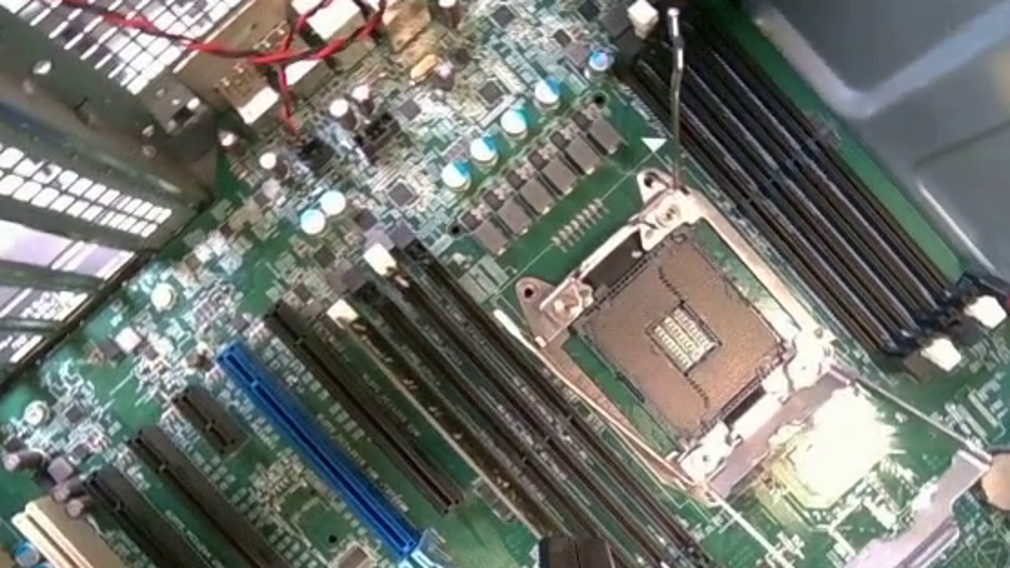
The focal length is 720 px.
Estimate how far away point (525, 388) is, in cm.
24.4
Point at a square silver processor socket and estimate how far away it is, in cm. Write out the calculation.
Position in the image: (694, 339)
Endpoints: (597, 246), (770, 437)
Size in pixels = sqrt((770 - 597)**2 + (437 - 246)**2) = 258 px
Actual size ~ 8.8 cm
Depth = focal length * actual size / size in pixels = 720 * 8.8 / 258 = 24.6 cm
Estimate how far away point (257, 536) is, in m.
0.242
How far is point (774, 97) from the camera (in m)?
0.242
